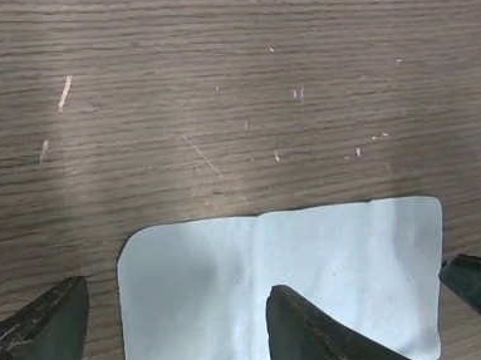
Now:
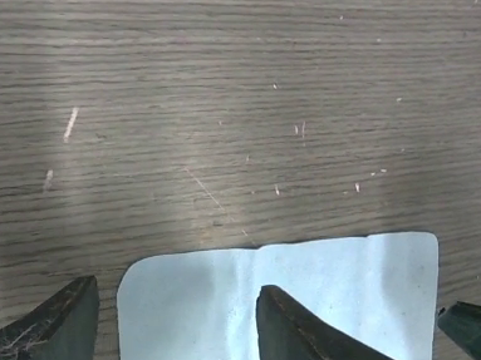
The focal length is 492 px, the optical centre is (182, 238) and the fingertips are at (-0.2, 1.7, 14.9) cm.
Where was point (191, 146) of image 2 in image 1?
[188, 113]
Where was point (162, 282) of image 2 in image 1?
[163, 253]
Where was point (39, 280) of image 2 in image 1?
[39, 252]
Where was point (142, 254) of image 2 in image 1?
[142, 224]
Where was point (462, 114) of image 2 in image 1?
[465, 75]
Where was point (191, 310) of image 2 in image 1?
[193, 280]
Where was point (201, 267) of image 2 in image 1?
[202, 237]
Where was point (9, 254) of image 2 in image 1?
[8, 226]
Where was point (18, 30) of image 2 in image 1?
out of view
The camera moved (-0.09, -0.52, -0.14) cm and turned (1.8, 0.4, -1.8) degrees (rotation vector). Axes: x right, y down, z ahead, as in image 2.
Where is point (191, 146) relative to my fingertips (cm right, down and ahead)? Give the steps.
Same point in image 1: (188, 113)
Lens distortion: small
Without the rotation = (188, 113) rotated by (-1.8, -0.4, 1.8) degrees = (188, 130)
Shift in y = 130 - 146 = -16 px
Pixels from centre = 130 - 238 = -108 px
Depth = (focal length * move down - pixels from centre * move ahead) / shift = (492 * (-0.52) - (-108) * (-0.14)) / (-16) = (-255.84 - 15.12) / (-16) = -270.96 / (-16) = 16.9 cm
Right of the camera = (x - centre x) * depth / focal length = (191 - 182) * 16.9 / 492 = 0.3 cm
Down from the camera = (y - centre y) * depth / focal length = (146 - 238) * 16.9 / 492 = -3.2 cm
From the fingertips = (right, down, depth) - fingertips = (0.3, -3.2, 16.9) - (-0.2, 1.7, 14.9) = (0.5, -4.9, 2.0) cm
Would closing now pinch that exact spot? no
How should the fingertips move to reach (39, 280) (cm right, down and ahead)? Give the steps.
Same point in image 1: (39, 252)
Lens distortion: small
Without the rotation = (39, 252) rotated by (-1.8, -0.4, 1.8) degrees = (34, 263)
Shift in y = 263 - 280 = -17 px
Pixels from centre = 263 - 238 = 25 px
Depth = (focal length * move down - pixels from centre * move ahead) / shift = (492 * (-0.52) - 25 * (-0.14)) / (-17) = (-255.84 - (-3.5)) / (-17) = -252.34 / (-17) = 14.8 cm
Right of the camera = (x - centre x) * depth / focal length = (39 - 182) * 14.8 / 492 = -4.3 cm
Down from the camera = (y - centre y) * depth / focal length = (280 - 238) * 14.8 / 492 = 1.3 cm
From the fingertips = (right, down, depth) - fingertips = (-4.3, 1.3, 14.8) - (-0.2, 1.7, 14.9) = (-4.1, -0.4, -0.1) cm
Would closing now pinch that exact spot? maybe
